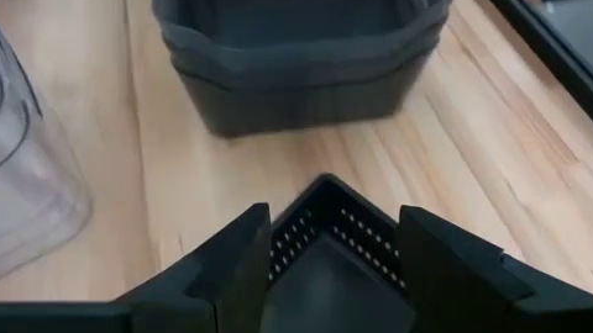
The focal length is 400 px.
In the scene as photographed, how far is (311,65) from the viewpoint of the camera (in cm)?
26.5

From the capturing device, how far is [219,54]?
0.252 metres

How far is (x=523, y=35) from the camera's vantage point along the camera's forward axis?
39.6 cm

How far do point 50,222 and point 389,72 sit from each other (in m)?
0.258

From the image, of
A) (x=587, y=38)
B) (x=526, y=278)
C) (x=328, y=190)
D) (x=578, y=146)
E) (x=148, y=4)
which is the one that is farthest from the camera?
(x=587, y=38)

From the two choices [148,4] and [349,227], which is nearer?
[349,227]

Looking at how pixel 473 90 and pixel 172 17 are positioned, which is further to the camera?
pixel 473 90

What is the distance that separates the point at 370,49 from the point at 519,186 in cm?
17.0

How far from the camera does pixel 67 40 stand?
0.397 metres

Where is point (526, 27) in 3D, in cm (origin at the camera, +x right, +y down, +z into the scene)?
(23.1, -13.9, 39.0)

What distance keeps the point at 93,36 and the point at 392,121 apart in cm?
30.9

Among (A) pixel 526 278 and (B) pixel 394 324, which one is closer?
(A) pixel 526 278

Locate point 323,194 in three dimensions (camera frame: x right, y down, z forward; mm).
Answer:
(17, 18, 259)

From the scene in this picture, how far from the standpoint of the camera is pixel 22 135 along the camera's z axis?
22.5cm

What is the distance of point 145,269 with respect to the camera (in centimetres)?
28.2

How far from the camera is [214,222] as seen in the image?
299 mm

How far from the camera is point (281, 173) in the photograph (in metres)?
0.322

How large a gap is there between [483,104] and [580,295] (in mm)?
330

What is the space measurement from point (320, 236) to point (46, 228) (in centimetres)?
18.9

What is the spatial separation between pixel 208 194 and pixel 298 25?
0.181 meters

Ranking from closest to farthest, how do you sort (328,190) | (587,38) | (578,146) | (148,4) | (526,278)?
(526,278) < (328,190) < (578,146) < (148,4) < (587,38)

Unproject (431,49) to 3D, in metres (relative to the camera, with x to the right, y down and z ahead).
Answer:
(0.098, -0.085, 0.286)

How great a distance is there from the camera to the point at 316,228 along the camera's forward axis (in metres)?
0.282
